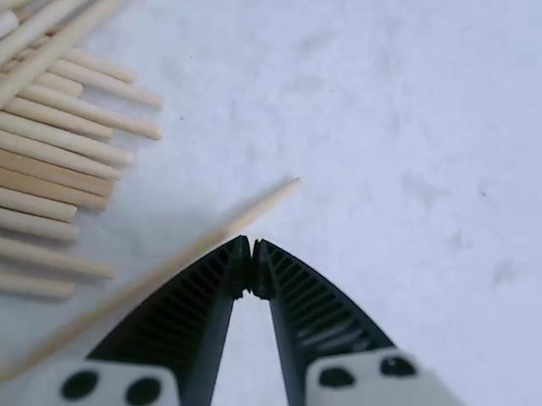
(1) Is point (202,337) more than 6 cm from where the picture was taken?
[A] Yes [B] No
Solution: A
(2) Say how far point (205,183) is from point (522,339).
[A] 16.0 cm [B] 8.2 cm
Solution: A
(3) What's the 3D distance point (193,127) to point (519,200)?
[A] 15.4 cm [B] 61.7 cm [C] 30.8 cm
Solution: A
